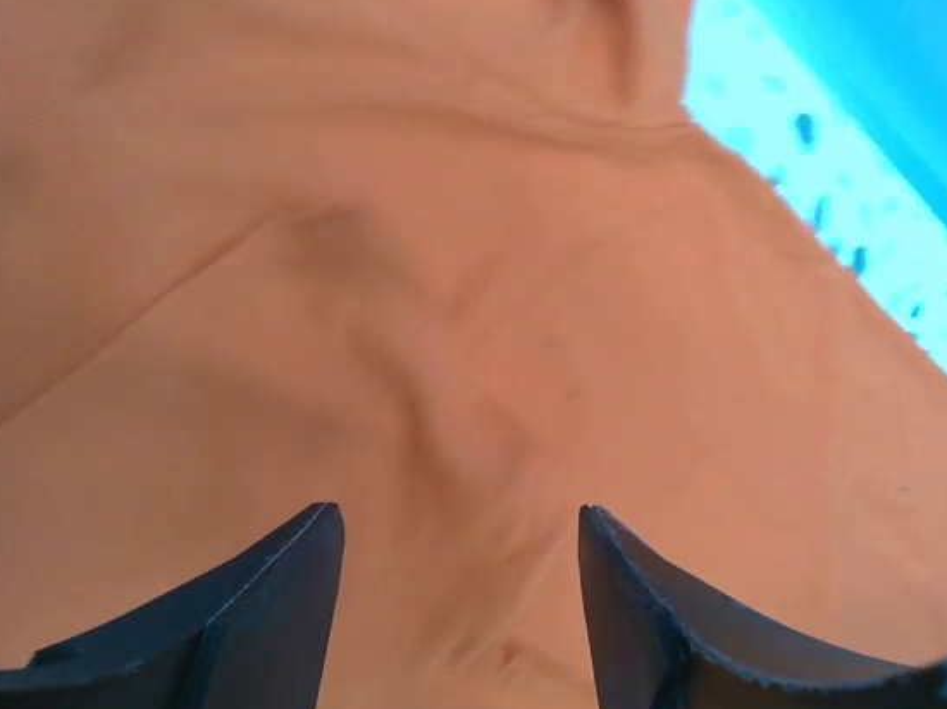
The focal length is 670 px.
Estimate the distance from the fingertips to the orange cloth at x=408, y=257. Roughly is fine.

The gap is 5in.

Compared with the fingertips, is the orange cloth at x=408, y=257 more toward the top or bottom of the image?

The orange cloth at x=408, y=257 is closer to the top edge than the fingertips.

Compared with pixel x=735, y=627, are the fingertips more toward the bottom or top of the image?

The fingertips are closer to the top edge than pixel x=735, y=627.

